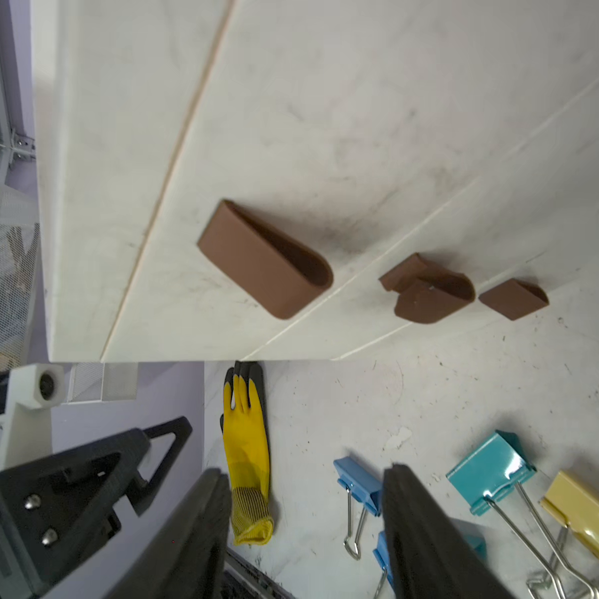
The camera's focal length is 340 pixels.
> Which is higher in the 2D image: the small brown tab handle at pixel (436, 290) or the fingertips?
The small brown tab handle at pixel (436, 290).
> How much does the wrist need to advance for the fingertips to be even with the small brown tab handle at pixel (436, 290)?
0.060 meters.
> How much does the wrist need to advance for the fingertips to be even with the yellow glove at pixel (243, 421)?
0.306 meters.
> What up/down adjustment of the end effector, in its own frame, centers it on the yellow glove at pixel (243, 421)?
0.294 meters down.
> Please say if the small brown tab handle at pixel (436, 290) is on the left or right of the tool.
Right.
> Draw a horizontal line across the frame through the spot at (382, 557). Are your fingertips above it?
Yes.
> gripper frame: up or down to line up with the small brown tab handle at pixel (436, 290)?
Up.
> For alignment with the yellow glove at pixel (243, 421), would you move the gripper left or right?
Left.
